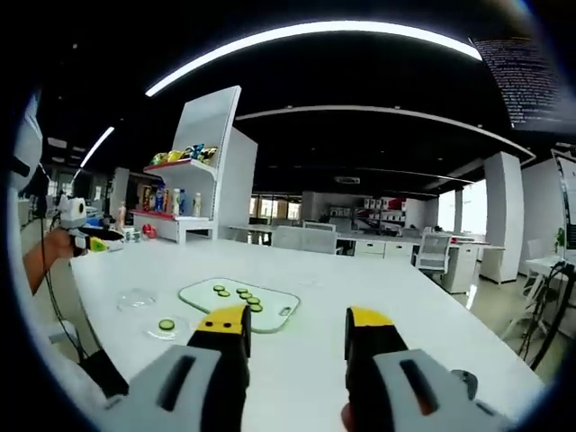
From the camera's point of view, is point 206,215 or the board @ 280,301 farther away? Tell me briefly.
point 206,215

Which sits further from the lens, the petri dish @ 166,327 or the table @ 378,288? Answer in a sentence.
That would be the table.

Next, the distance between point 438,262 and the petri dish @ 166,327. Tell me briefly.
roughly 2.852 m

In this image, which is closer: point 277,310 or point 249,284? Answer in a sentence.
Point 277,310 is closest.

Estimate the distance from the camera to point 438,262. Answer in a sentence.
The camera is 2.057 m from point 438,262.

